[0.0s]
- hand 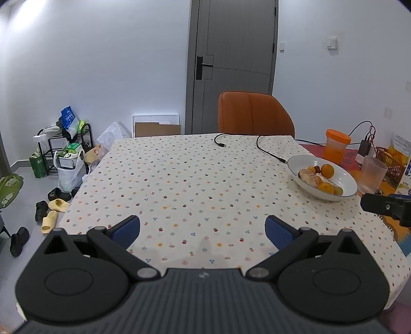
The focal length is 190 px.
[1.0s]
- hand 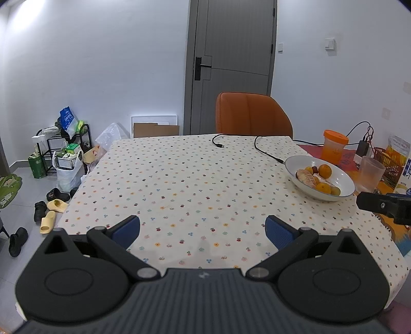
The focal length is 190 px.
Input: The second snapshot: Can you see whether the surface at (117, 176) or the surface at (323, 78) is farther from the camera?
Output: the surface at (323, 78)
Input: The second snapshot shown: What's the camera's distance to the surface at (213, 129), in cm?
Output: roughly 193.1 centimeters
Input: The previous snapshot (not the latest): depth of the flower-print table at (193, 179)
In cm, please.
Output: roughly 43.1 centimeters
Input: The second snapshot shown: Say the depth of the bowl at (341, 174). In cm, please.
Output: roughly 44.1 centimeters
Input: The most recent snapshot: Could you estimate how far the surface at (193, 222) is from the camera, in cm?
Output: roughly 31.7 centimeters
